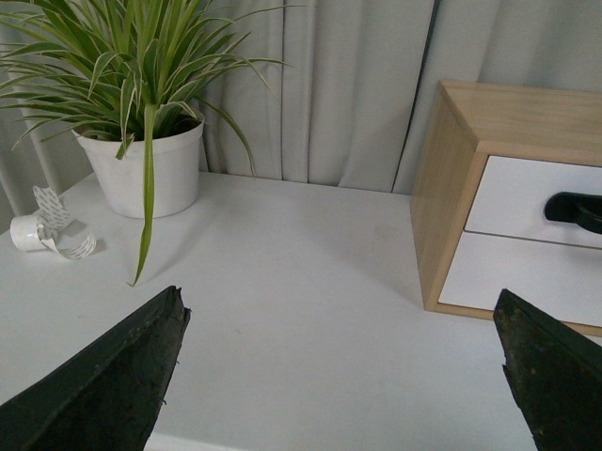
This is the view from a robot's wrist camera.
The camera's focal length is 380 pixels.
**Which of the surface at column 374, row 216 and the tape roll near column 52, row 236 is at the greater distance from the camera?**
the surface at column 374, row 216

